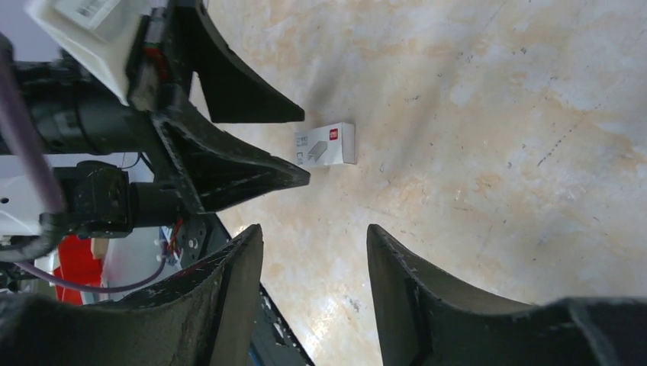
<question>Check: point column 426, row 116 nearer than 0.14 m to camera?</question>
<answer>No.</answer>
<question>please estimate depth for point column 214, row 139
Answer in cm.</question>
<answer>18.5 cm.</answer>
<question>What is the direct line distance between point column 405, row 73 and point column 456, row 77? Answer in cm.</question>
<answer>3.7 cm.</answer>
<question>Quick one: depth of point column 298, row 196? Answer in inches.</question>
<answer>11.9 in.</answer>
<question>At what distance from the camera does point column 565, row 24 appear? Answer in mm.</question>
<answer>160 mm.</answer>
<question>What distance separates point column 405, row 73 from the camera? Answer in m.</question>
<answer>0.223 m.</answer>
